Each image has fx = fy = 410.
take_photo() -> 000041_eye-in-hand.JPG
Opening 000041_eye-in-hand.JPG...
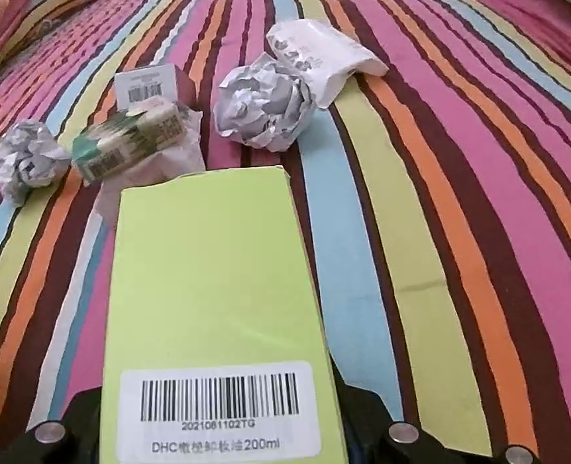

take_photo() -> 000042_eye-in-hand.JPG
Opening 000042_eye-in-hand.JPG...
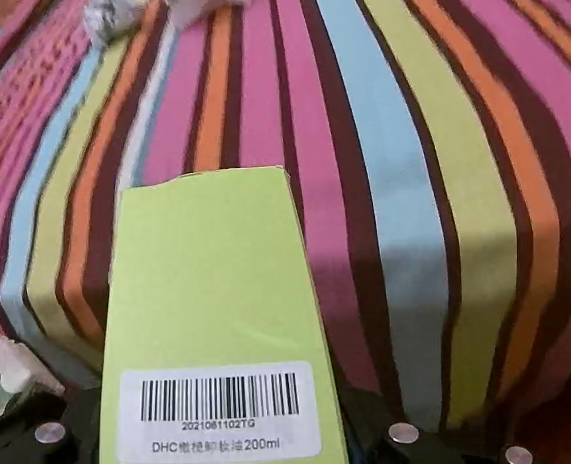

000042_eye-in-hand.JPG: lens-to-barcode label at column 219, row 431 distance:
7 cm
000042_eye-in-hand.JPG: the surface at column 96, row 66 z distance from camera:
38 cm
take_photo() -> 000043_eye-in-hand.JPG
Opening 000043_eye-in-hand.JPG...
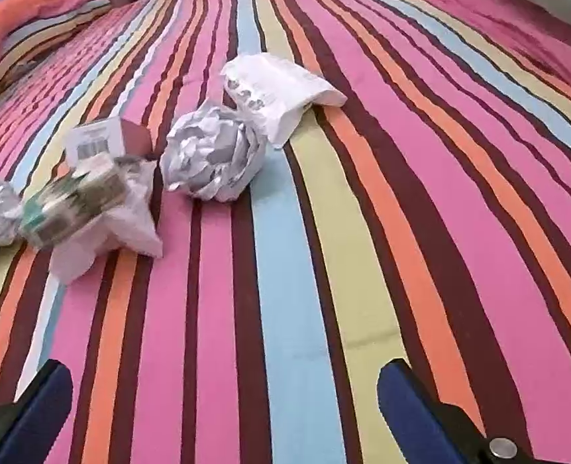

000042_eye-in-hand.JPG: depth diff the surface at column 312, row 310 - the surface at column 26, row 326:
-16 cm
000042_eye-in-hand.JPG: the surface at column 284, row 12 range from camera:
32 cm
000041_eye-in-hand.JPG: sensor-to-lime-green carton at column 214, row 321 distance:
9 cm
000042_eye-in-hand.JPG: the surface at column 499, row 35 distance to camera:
23 cm
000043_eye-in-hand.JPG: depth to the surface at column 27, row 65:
79 cm
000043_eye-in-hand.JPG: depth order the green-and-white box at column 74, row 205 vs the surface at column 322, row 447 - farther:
The green-and-white box at column 74, row 205
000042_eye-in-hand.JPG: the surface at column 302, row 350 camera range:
9 cm
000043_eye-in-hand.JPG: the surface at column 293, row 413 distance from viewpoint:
17 cm
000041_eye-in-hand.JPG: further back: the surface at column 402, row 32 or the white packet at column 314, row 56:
The surface at column 402, row 32
